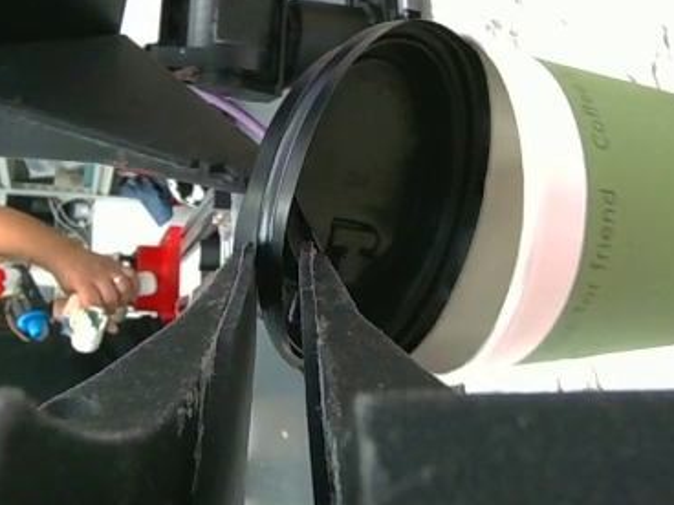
Can you confirm the jaws are lined up with the olive-green paper cup to within 5 cm?
Options: Yes | No
No
How far forward along the gripper's pointing direction does the olive-green paper cup sit relative to the gripper's fingertips, in cm?
1.1 cm
